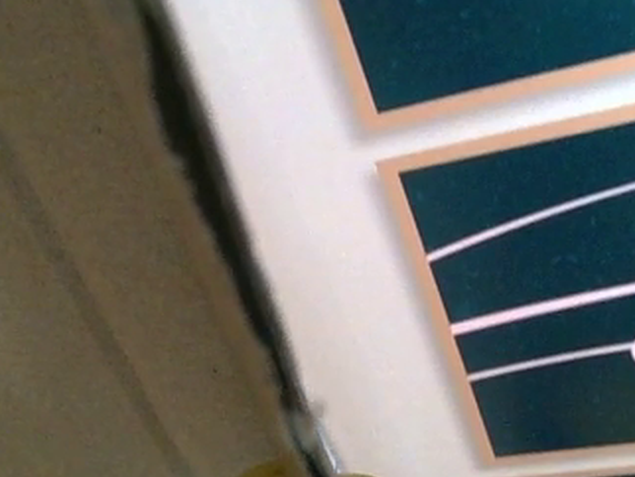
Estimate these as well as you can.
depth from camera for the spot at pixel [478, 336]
roughly 56.3 centimetres

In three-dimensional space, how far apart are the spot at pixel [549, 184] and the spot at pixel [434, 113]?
roughly 8.6 centimetres

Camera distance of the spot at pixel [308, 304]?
roughly 55.1 centimetres

